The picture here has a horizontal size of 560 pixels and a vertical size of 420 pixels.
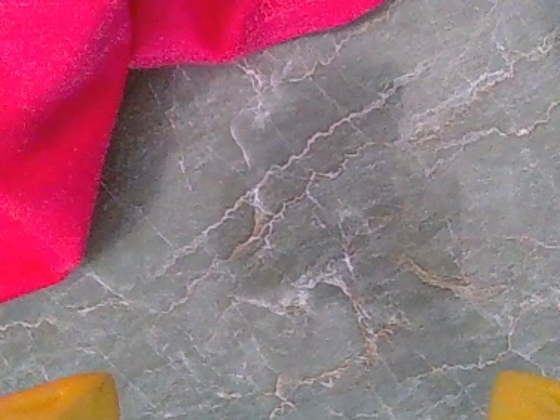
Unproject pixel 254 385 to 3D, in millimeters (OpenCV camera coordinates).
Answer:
(-7, 52, 177)

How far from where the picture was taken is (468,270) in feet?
0.534

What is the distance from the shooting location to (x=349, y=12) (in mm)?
149

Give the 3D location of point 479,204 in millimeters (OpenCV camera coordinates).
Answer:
(55, -2, 159)

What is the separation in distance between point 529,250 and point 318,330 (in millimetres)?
64

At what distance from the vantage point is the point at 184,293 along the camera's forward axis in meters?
0.174

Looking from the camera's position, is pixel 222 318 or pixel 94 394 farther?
pixel 222 318

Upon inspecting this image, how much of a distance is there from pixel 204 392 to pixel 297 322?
0.037m

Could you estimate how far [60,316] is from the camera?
0.591 feet

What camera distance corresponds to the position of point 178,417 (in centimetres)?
18.2

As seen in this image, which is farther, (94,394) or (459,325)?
(459,325)

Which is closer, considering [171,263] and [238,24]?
[238,24]

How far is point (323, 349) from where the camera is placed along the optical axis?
6.77 inches

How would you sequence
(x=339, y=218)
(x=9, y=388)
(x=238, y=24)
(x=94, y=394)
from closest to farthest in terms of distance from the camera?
(x=94, y=394) < (x=238, y=24) < (x=339, y=218) < (x=9, y=388)

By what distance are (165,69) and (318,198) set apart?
56mm

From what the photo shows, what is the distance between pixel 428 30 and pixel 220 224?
3.12 inches

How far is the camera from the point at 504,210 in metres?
0.159

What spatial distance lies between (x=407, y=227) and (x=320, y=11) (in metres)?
0.064

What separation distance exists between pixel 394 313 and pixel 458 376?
0.026 metres

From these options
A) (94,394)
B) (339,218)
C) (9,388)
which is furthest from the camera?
(9,388)

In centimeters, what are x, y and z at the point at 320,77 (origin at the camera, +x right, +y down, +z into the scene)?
(1.1, -3.6, 15.8)

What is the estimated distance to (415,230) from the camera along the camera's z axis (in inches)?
6.40

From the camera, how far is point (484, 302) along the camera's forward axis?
0.164 metres
